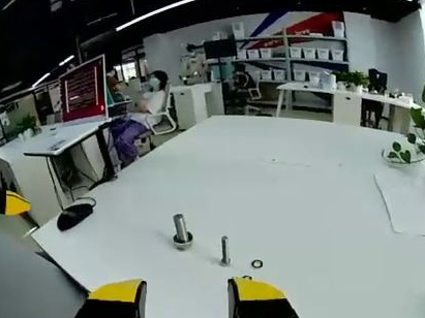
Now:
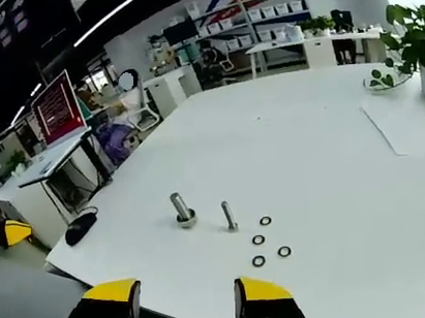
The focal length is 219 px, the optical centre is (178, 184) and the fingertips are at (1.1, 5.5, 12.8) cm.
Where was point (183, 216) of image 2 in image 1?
[180, 237]
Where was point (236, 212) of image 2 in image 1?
[232, 248]
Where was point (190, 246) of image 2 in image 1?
[183, 268]
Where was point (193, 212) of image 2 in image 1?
[191, 236]
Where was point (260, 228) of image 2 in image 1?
[250, 269]
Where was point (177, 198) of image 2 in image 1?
[180, 220]
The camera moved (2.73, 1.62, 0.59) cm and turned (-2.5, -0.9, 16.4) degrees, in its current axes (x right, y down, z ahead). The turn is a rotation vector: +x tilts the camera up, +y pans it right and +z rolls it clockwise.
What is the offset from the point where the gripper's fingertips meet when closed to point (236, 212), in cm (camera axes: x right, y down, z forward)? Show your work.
Same point in image 1: (232, 248)
Lens distortion: too large to triangulate
Estimated depth ≈ 37.2 cm
Right of the camera ≈ 10.2 cm
Down from the camera ≈ 4.9 cm
Offset = (right, down, depth) − fingertips = (10.2, 4.9, 37.2) − (1.1, 5.5, 12.8) = (9.1, -0.6, 24.4) cm
Would closing now pinch that exact spot? no
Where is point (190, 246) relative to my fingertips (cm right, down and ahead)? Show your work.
Same point in image 1: (183, 268)
Lens distortion: too large to triangulate
Estimated depth ≈ 35.6 cm
Right of the camera ≈ 2.1 cm
Down from the camera ≈ 10.4 cm
Offset = (right, down, depth) − fingertips = (2.1, 10.4, 35.6) − (1.1, 5.5, 12.8) = (1.0, 4.9, 22.8) cm
Would closing now pinch that exact spot? no
